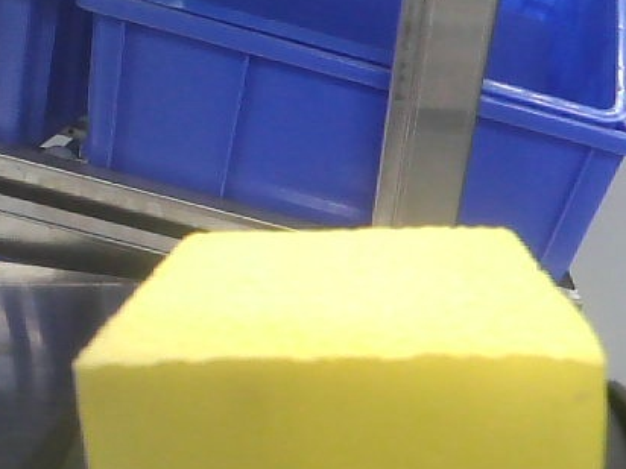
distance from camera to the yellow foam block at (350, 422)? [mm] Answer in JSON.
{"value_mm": 75}

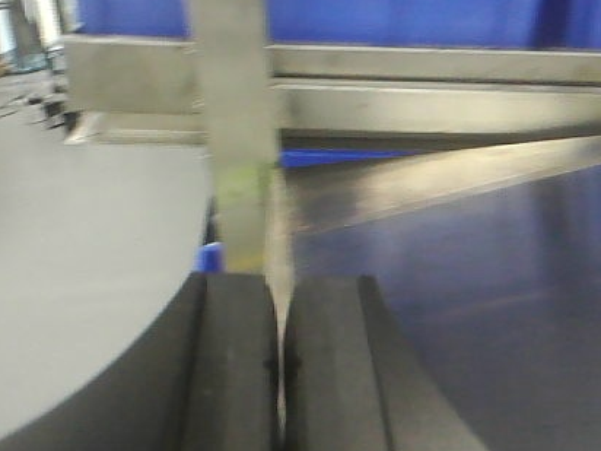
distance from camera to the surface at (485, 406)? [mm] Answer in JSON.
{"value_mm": 347}

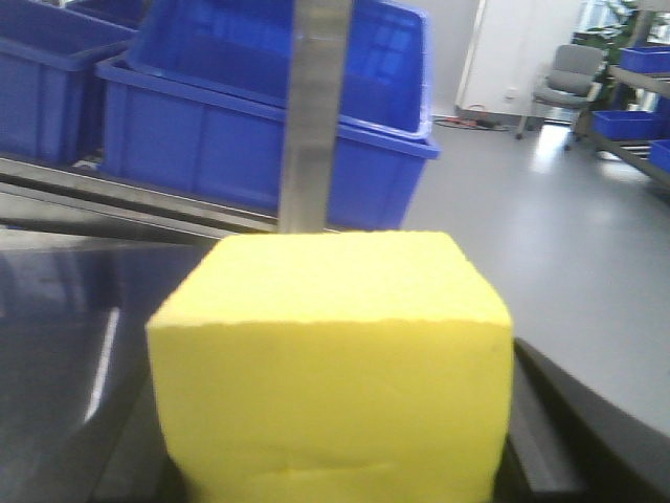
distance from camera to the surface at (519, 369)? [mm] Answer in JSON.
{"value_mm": 102}

